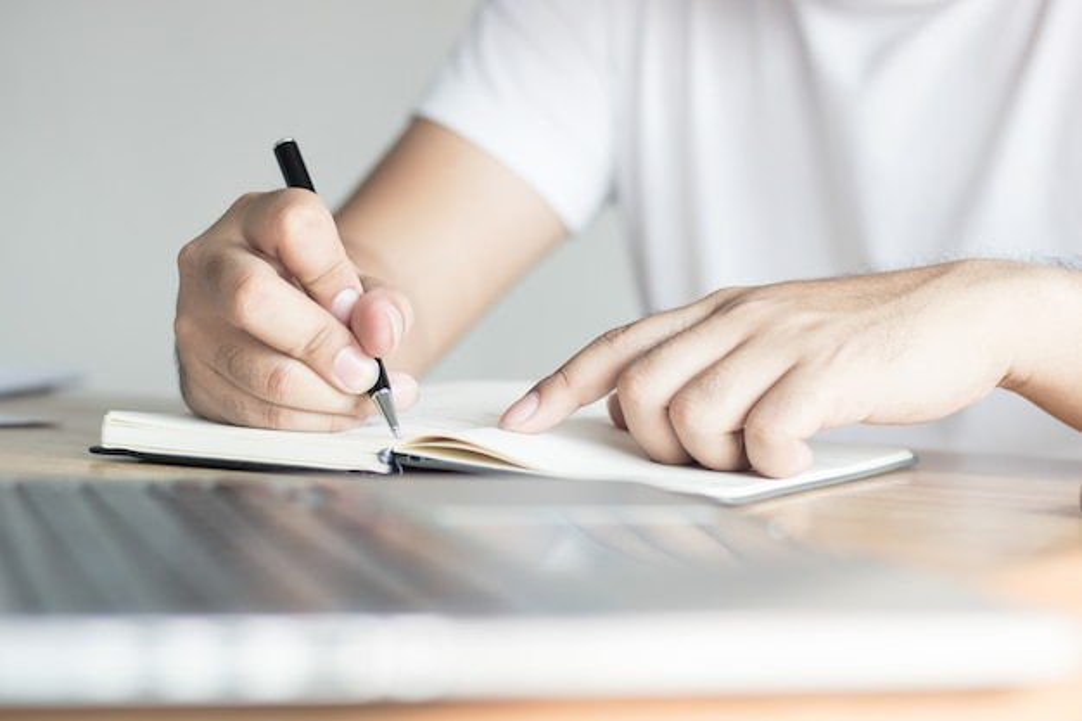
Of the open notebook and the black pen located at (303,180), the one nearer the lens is the open notebook.
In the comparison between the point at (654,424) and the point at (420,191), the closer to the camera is the point at (654,424).
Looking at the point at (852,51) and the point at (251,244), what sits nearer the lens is the point at (251,244).
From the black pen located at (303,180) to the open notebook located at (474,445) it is 19.7 cm.
